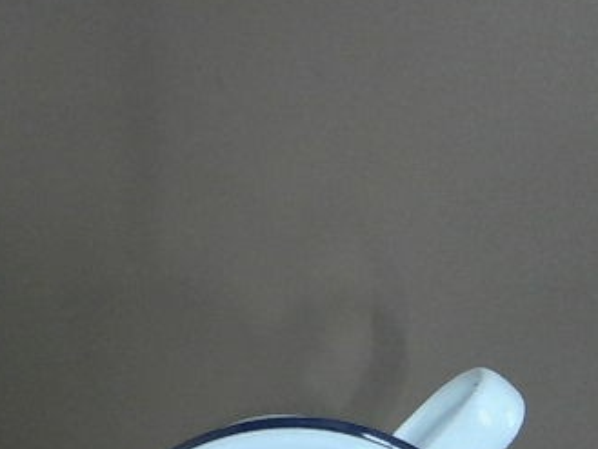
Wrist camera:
- the surface at (x=6, y=349) z distance from camera: 10.9 inches
- camera-to-surface at (x=518, y=333) distance: 11.1 inches
- range the surface at (x=415, y=117) to the surface at (x=595, y=273): 3.1 inches
- depth to the surface at (x=426, y=133): 11.5 inches
- Euclidean distance the surface at (x=518, y=333) to the surface at (x=6, y=349): 6.7 inches
